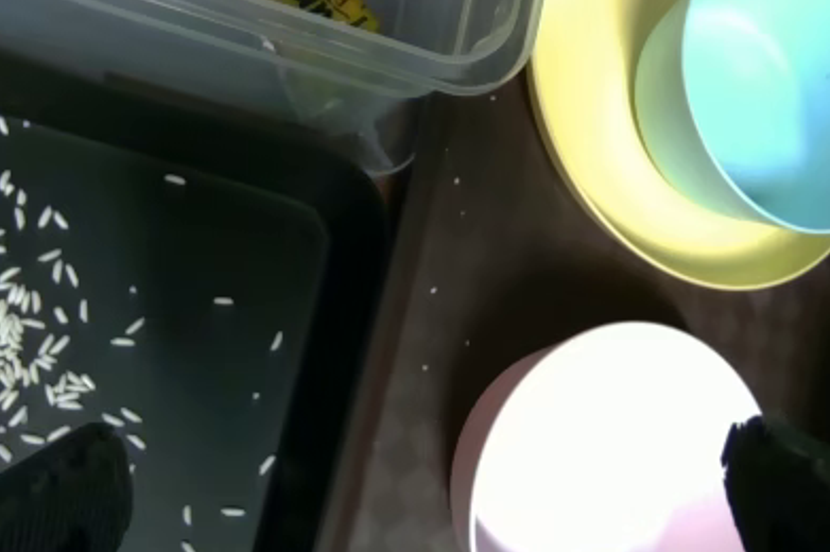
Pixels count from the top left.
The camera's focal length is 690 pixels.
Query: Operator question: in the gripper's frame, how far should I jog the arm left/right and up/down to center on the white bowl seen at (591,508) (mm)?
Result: 65 right, then 145 down
